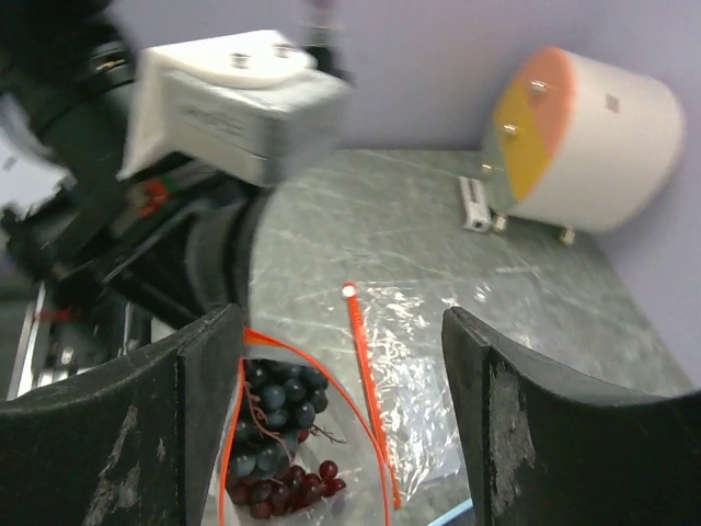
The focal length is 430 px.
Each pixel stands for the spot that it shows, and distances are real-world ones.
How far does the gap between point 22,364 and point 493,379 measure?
0.504 meters

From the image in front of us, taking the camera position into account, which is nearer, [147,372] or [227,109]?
[147,372]

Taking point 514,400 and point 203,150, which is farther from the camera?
point 203,150

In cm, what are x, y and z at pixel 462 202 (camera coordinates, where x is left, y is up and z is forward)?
(-17.8, 9.8, 73.6)

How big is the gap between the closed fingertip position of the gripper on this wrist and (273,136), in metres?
0.063

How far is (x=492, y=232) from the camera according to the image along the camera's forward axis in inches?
27.74

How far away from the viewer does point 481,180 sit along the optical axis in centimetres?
74.1

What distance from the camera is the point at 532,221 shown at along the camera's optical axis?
744 mm

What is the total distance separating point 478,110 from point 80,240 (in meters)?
0.753

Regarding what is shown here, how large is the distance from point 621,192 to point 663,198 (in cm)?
10.1

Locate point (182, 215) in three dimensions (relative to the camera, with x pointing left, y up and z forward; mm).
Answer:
(66, 17, 161)

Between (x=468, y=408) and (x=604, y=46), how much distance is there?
803mm

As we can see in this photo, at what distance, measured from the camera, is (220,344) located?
4.97 inches

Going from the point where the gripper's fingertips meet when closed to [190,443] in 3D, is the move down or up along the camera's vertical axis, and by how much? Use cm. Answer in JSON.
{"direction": "down", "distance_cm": 2.7}

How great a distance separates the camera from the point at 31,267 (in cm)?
38.0

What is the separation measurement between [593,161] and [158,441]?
0.604 metres

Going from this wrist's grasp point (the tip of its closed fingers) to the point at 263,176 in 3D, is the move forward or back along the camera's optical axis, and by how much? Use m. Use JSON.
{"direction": "back", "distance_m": 0.026}

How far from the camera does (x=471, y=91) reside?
76.4 centimetres

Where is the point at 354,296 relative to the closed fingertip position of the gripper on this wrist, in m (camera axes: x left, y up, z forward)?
(0.003, -0.031, 0.419)

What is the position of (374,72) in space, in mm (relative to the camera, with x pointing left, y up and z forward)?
(-24, 297, 681)

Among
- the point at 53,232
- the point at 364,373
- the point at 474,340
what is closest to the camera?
the point at 474,340

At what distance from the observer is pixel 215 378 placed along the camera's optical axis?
120mm

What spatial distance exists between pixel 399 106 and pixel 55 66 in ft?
2.115

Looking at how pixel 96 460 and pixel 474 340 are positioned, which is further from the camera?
pixel 474 340

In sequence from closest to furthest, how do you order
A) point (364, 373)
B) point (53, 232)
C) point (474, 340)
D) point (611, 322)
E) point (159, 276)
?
point (474, 340) → point (159, 276) → point (53, 232) → point (364, 373) → point (611, 322)

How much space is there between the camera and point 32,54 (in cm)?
16.3

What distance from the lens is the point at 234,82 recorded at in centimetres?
11.5
